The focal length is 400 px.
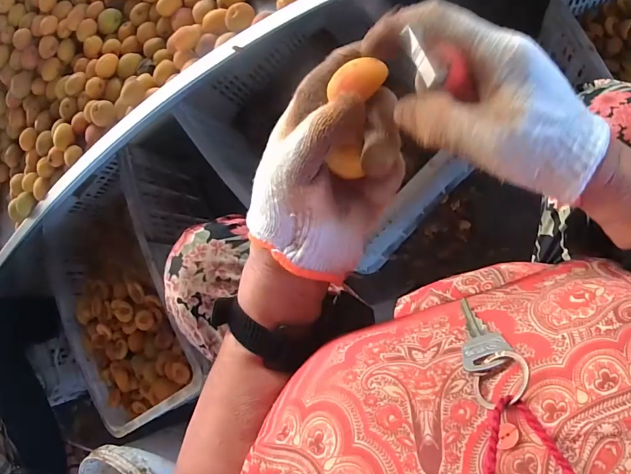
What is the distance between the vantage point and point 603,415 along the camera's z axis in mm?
125

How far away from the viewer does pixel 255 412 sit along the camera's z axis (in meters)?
0.253

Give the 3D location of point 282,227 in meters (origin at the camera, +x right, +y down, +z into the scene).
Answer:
(-0.019, -0.005, 0.238)

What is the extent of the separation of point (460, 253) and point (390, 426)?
0.609 metres

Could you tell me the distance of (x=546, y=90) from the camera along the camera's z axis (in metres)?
0.163

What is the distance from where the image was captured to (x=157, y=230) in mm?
765

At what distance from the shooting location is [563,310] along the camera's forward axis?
0.173m

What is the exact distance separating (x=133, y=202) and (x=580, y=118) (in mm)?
749

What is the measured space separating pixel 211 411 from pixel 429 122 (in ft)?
0.782

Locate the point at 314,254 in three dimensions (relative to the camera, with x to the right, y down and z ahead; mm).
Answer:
(-1, 11, 245)

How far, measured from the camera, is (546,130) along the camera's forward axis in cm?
16.3

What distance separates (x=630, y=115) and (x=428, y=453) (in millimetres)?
323

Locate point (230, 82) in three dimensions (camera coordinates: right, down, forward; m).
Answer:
(-0.210, -0.342, 0.863)

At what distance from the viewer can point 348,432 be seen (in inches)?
7.06

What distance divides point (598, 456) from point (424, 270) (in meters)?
0.637

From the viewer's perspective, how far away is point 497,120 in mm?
170

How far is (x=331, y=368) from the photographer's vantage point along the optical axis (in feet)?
0.716
